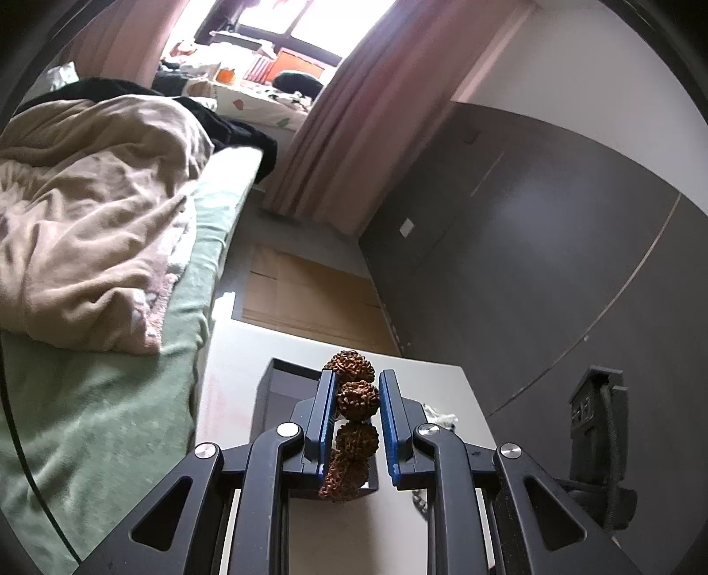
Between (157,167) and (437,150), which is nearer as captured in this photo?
(157,167)

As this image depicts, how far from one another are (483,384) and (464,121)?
1.303m

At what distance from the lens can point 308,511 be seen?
19.5 centimetres

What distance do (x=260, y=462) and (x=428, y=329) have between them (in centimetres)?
107.4

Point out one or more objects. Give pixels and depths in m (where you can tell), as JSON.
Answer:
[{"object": "dark box", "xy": [282, 389], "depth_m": 0.260}, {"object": "green sheet", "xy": [132, 398], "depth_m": 0.181}, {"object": "white table", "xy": [443, 381], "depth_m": 0.442}, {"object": "tan blanket", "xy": [88, 212]}]

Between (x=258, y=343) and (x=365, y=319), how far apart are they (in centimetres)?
96.2

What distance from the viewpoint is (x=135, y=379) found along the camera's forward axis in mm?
195

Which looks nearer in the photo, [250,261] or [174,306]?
[174,306]

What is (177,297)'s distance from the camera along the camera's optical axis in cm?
29.5

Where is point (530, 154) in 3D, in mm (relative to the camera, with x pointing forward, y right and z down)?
(768, 675, -593)

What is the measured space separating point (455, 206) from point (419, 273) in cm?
35.4

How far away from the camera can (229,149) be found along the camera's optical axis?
78.4cm

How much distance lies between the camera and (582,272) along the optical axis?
1.881ft

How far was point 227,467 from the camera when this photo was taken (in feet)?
0.202

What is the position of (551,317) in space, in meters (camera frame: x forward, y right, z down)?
(0.641, 0.565, 0.028)

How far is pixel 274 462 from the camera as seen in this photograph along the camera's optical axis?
0.200 feet

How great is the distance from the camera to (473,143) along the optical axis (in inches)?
41.48

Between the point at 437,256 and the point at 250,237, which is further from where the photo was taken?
the point at 250,237
